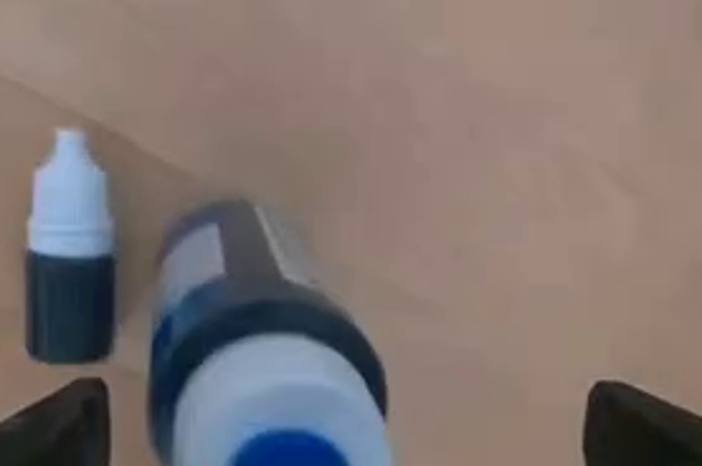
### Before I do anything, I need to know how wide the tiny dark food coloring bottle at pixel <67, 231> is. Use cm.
about 1.7 centimetres

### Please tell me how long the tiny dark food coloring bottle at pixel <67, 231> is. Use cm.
about 4.8 centimetres

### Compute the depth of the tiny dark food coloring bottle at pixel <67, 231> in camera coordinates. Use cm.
about 16.5 centimetres

